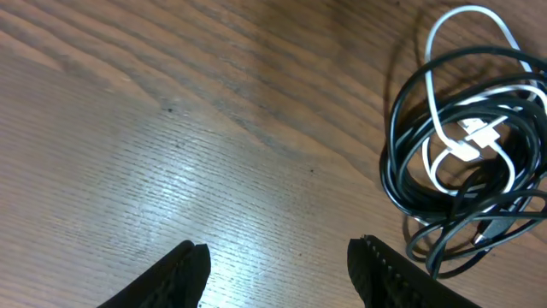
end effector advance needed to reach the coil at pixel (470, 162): 0.113 meters
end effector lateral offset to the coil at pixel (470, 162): 0.147 meters to the right
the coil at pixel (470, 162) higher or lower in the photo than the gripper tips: higher
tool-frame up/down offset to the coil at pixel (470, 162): 0.024 meters down
